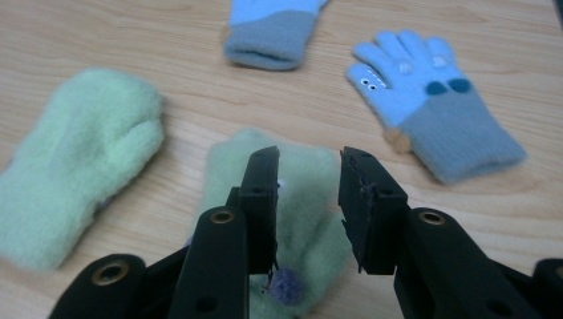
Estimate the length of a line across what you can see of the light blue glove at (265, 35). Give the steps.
Physical size: about 5.9 cm
Opposite edges: (230, 35), (310, 35)
Apparent size = 310 - 230 = 80 px
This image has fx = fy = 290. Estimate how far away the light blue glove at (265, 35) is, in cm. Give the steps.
Depth = focal length * physical size / apparent size = 290 * 5.9 / 80 = 21.4 cm
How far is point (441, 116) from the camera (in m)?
0.173
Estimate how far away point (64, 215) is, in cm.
13.3
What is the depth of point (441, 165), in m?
0.152
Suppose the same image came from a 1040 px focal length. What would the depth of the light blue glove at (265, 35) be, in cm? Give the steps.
Depth = focal length * physical size / apparent size = 1040 * 5.9 / 80 = 76.7 cm
